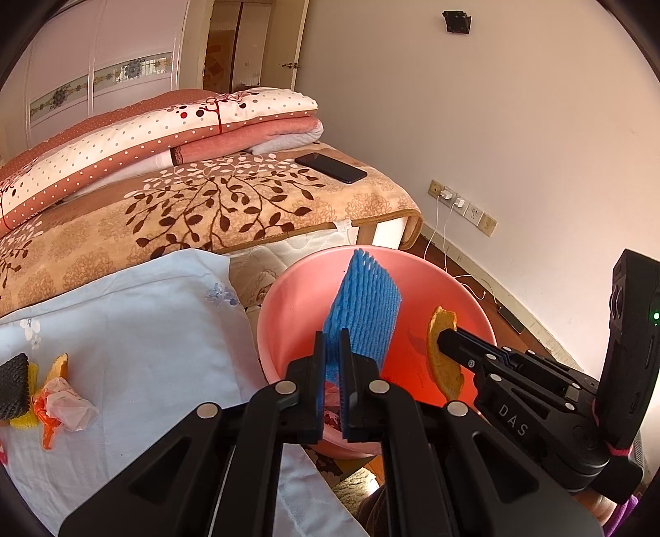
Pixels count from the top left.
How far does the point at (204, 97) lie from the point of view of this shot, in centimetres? 96.9 cm.
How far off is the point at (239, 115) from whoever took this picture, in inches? 17.2 in.
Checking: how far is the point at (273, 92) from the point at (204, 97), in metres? 0.876 m.
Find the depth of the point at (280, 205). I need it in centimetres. 39.0 cm.
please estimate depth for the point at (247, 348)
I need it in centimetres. 22.1 cm.
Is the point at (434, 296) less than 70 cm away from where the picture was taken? Yes.
